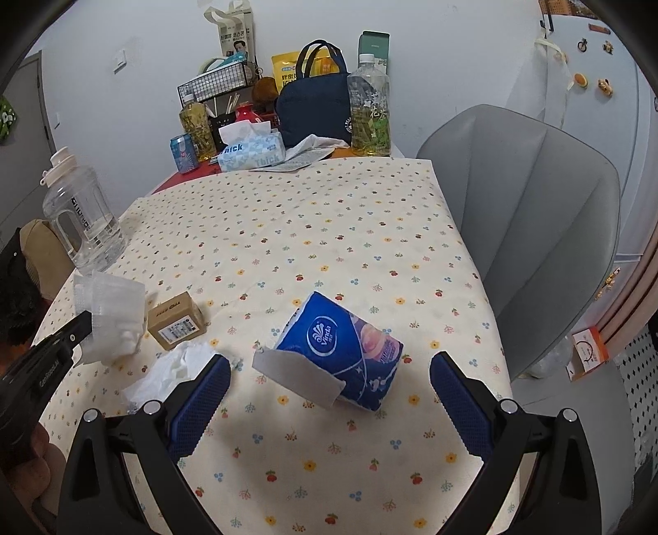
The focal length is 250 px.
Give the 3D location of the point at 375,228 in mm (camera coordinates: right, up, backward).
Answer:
(55, 63, -290)

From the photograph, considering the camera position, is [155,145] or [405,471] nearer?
[405,471]

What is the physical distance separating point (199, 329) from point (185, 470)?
0.12 m

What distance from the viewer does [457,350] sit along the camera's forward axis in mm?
172

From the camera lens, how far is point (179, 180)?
562 mm

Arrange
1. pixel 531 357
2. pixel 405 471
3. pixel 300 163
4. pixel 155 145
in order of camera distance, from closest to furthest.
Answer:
1. pixel 405 471
2. pixel 531 357
3. pixel 300 163
4. pixel 155 145

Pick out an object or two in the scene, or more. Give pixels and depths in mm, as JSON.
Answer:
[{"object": "grey chair", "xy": [535, 231], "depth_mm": 355}, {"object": "blue tissue pack wrapper", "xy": [341, 356], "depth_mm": 144}, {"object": "flowered tablecloth", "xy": [309, 231], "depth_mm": 297}]

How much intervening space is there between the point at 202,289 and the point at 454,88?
1.00m

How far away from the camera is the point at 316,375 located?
0.375ft

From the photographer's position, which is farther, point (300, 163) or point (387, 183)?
point (300, 163)

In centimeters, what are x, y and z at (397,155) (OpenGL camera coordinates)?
(15.4, 28.1, -49.7)

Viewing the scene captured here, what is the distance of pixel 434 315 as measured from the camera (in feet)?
0.65

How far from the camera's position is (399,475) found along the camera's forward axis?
0.381ft

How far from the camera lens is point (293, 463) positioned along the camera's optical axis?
0.13m

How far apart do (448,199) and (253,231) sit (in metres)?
0.43

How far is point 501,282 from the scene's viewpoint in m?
0.46

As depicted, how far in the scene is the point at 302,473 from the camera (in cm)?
12.3

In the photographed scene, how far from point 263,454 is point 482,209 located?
22.22 inches
